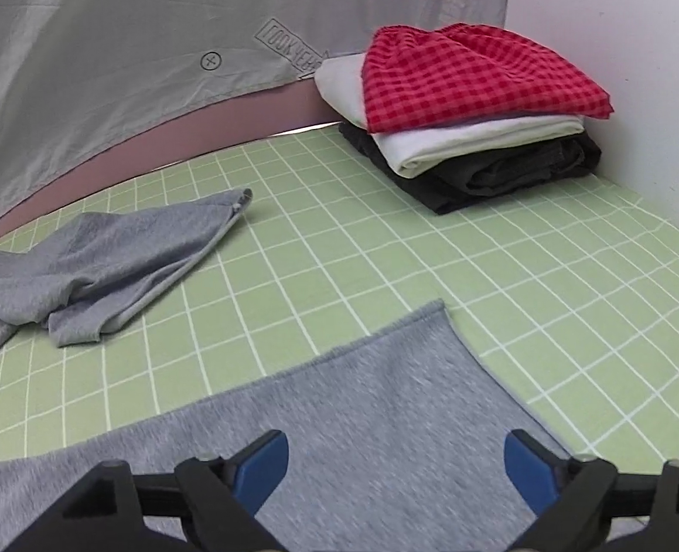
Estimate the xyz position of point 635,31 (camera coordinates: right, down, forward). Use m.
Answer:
(0.317, -0.294, 0.354)

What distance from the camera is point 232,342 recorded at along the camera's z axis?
0.296 m

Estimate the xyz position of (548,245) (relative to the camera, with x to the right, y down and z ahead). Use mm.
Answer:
(187, -31, 362)

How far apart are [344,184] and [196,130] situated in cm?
24.8

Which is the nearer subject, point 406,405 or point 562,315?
point 406,405

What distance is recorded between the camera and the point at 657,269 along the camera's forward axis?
332 millimetres

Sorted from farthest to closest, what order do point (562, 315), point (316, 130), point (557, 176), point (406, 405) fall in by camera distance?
1. point (316, 130)
2. point (557, 176)
3. point (562, 315)
4. point (406, 405)

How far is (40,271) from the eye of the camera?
387 mm

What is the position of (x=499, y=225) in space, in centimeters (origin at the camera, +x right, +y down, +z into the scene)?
(14.9, -5.0, 39.1)

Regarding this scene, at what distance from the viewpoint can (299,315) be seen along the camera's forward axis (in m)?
0.312

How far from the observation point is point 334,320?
30.6cm

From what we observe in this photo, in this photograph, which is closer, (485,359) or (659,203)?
(485,359)

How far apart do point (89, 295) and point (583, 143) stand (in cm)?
53.5

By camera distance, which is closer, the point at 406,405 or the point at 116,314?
the point at 406,405

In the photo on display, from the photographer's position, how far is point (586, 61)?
440 millimetres

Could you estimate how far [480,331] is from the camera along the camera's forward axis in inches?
11.34

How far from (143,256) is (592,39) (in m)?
0.552

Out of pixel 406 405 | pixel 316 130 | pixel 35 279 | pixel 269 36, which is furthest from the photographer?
pixel 316 130

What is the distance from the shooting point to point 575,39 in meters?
0.442

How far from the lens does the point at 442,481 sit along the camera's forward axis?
0.205 m

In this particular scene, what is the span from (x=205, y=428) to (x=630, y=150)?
522mm

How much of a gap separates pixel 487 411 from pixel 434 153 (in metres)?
0.232

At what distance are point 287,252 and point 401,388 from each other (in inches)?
6.63
